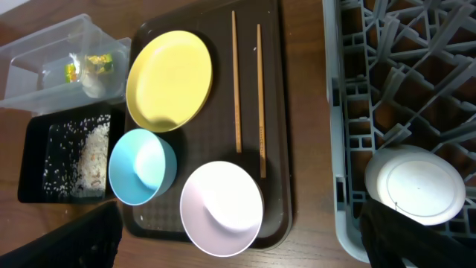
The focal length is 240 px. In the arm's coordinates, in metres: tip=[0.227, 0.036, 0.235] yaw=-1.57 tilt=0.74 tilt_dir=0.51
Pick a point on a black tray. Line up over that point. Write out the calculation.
Black tray: pixel (202, 141)
Where the gripper would land: (311, 194)
Error right in the image ≈ -0.165 m
Error up in the image ≈ 0.080 m
Image right, in the arm's axes = (cos(yaw), sin(yaw)) = (cos(-1.57), sin(-1.57)) = (0.001, -1.000)
Image up, in the arm's axes = (-sin(yaw), cos(yaw)) = (1.000, 0.001)
Move = error right × image right + error up × image up = -0.165 × (0.001, -1.000) + 0.080 × (1.000, 0.001) = (0.080, 0.165) m
Goal = tip + move = (0.227, 0.036) + (0.080, 0.165) = (0.307, 0.201) m
Length of the move = √(0.080² + 0.165²) = 0.183 m
Already lined up (within 0.02 m)? 0.183 ≥ 0.02, so no
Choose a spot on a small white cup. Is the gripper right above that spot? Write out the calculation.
Small white cup: pixel (413, 182)
Where the gripper would land: (311, 194)
Error right in the image ≈ 0.090 m
Error up in the image ≈ 0.016 m
Image right, in the arm's axes = (cos(yaw), sin(yaw)) = (cos(-1.57), sin(-1.57)) = (0.001, -1.000)
Image up, in the arm's axes = (-sin(yaw), cos(yaw)) = (1.000, 0.001)
Move = error right × image right + error up × image up = 0.090 × (0.001, -1.000) + 0.016 × (1.000, 0.001) = (0.016, -0.090) m
Goal = tip + move = (0.227, 0.036) + (0.016, -0.090) = (0.243, -0.054) m
Length of the move = √(0.016² + (-0.090)²) = 0.091 m
Lined up (within 0.02 m)? 0.091 ≥ 0.02, so no
